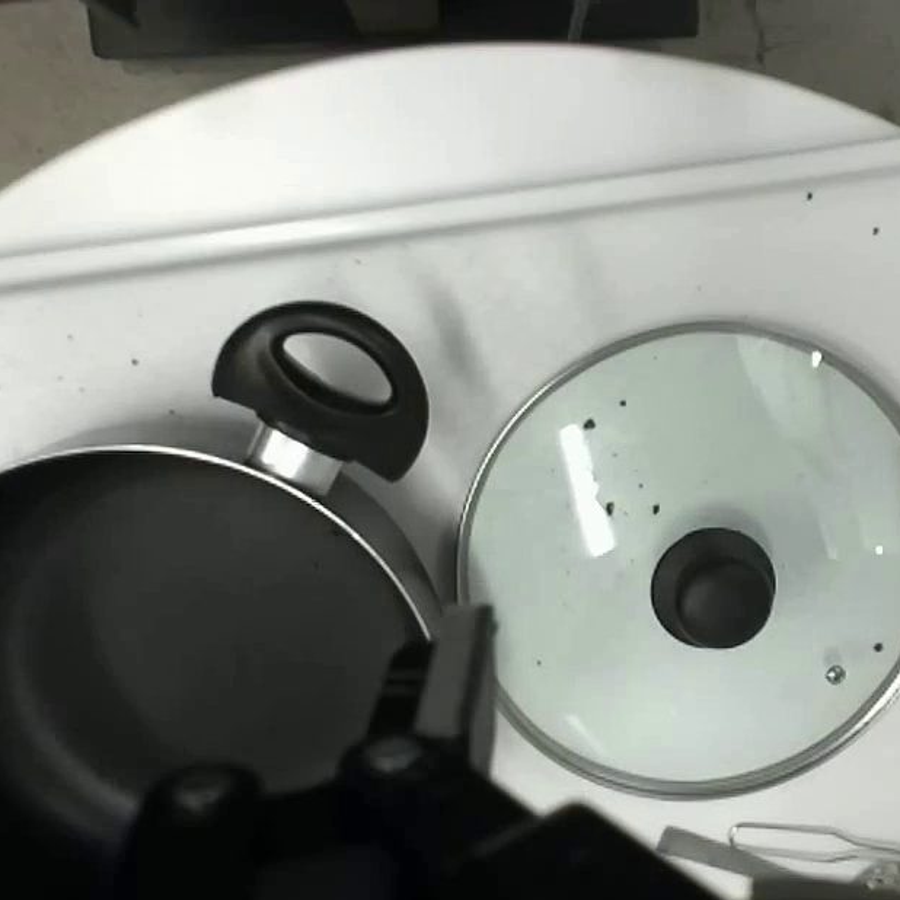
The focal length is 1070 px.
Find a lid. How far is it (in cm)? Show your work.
Location: (705, 543)
Endpoints: (629, 340), (784, 776)
Span in the image = sqrt((784 - 629)^2 + (776 - 340)^2) = 463 px
Physical span: about 24.4 cm
Distance from the camera = focal length * physical span / span in the image = 1070 * 24.4 / 463 = 56.4 cm
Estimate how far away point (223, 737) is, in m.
0.553
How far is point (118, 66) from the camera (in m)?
1.187
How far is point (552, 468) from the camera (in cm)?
52.4
